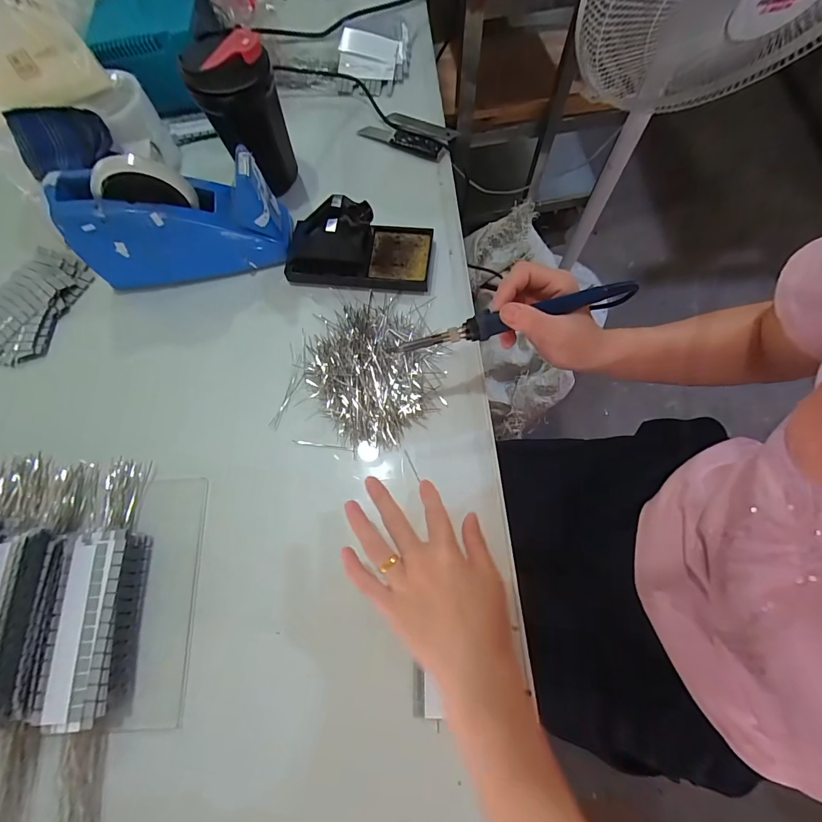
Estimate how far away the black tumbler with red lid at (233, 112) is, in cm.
44.0
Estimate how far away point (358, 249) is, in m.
0.40
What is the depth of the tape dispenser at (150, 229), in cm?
42.6
